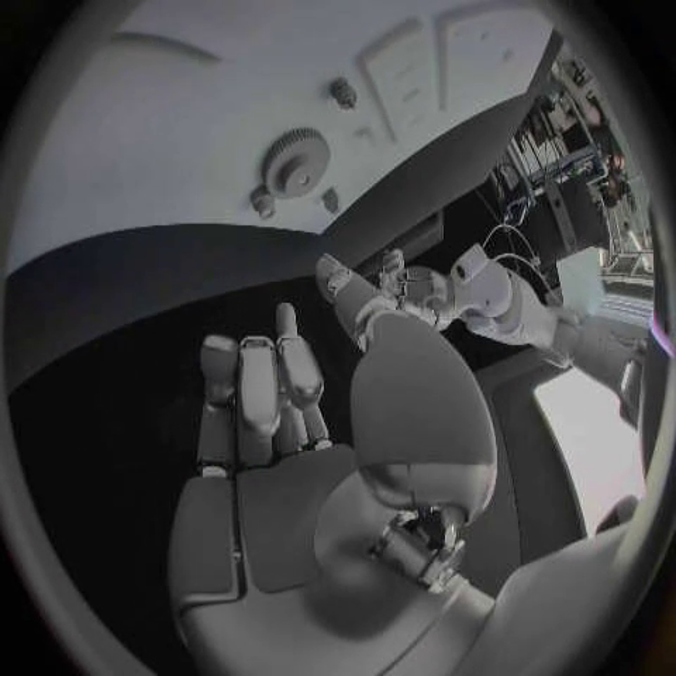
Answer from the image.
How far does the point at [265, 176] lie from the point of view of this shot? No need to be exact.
13cm.

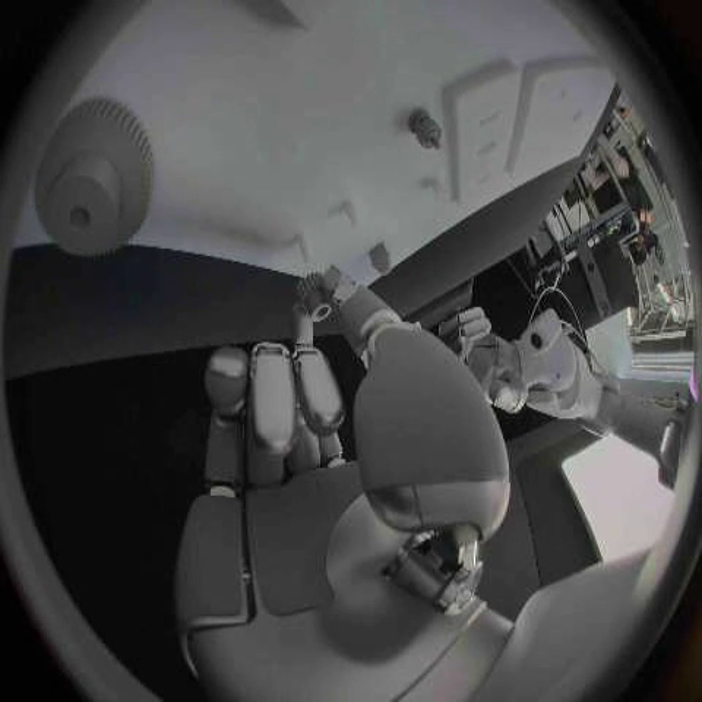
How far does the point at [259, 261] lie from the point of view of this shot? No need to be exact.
14cm.

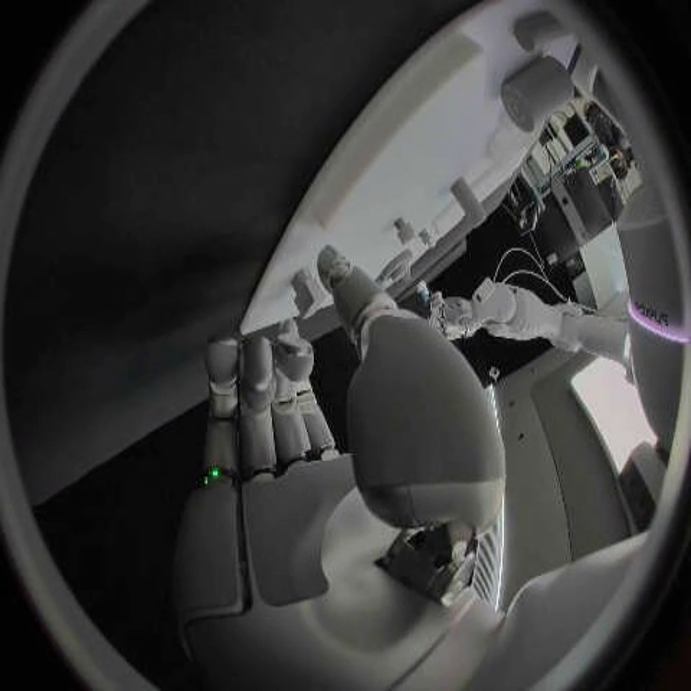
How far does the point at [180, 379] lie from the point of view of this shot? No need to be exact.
15cm.

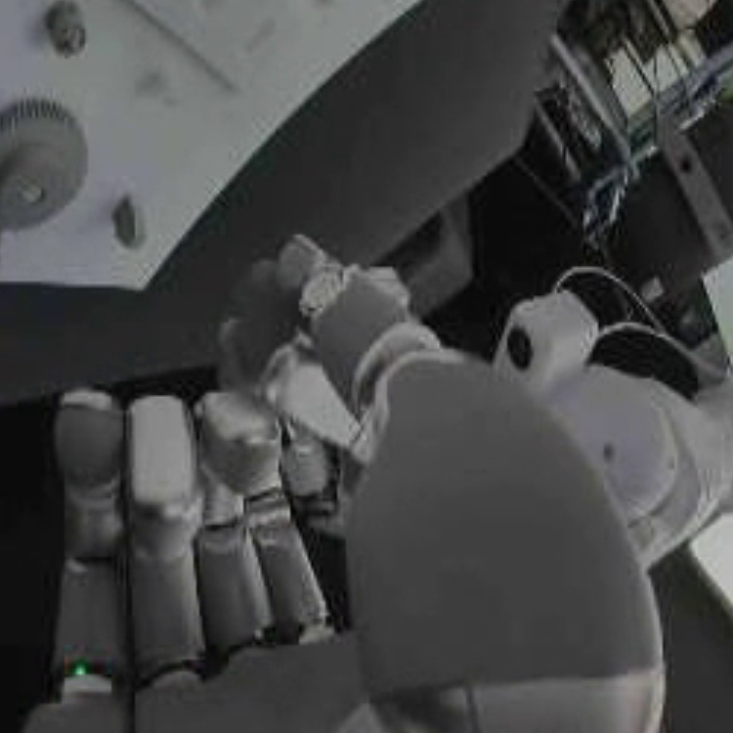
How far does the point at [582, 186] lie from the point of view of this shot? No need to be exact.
128cm.

